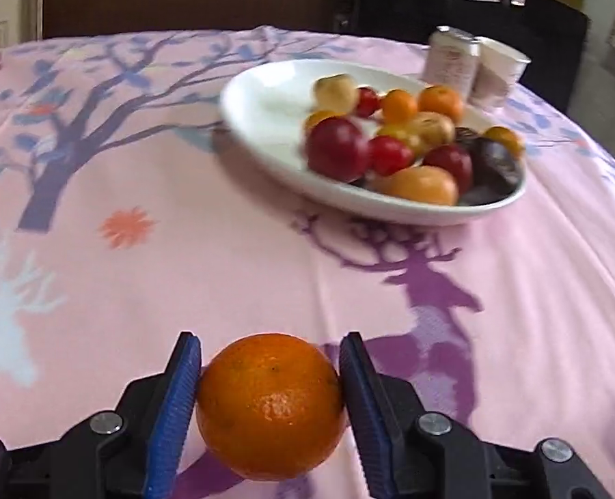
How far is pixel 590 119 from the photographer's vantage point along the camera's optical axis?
135.6 cm

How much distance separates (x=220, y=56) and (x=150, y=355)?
0.394 m

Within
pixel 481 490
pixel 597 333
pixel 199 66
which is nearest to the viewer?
pixel 481 490

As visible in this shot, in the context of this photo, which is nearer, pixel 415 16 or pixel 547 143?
pixel 547 143

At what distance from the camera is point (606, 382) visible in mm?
202

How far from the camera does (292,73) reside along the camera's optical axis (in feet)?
1.262

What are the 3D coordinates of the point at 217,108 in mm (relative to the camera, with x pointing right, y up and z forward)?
(-78, 125, 352)

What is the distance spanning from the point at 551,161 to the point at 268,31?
42.5 centimetres

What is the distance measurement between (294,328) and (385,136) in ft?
0.480

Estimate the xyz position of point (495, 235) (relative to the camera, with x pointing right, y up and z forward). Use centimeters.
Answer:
(14.0, 1.0, 29.0)

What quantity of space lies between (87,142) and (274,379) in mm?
270

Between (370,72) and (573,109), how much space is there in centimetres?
148.2

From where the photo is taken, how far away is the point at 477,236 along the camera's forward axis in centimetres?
28.4

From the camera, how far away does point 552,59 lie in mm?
1250

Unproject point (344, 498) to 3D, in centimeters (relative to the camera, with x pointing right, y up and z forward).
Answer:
(1.6, -9.7, 14.3)

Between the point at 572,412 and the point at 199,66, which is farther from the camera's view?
the point at 199,66

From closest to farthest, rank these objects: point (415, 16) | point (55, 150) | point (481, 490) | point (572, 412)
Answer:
1. point (481, 490)
2. point (572, 412)
3. point (55, 150)
4. point (415, 16)

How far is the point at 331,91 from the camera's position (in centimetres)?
34.3

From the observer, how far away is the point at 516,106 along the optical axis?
512 millimetres

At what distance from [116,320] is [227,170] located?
140 mm

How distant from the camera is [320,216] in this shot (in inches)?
10.49

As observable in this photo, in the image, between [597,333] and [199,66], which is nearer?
[597,333]

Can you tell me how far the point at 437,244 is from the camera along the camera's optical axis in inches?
10.55
